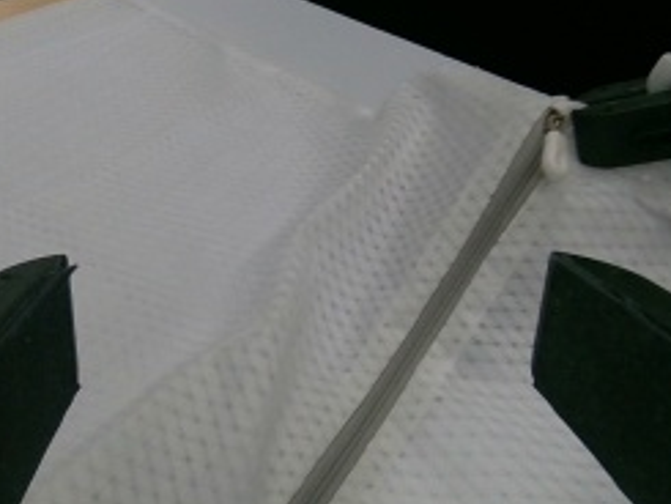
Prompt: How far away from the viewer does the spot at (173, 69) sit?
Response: Roughly 375 millimetres

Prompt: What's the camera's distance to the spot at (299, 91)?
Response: Roughly 373 millimetres

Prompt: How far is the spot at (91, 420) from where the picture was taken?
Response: Roughly 196 millimetres

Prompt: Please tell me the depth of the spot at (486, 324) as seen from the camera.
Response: Roughly 240 millimetres

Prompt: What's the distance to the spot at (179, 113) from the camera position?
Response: Roughly 340 millimetres

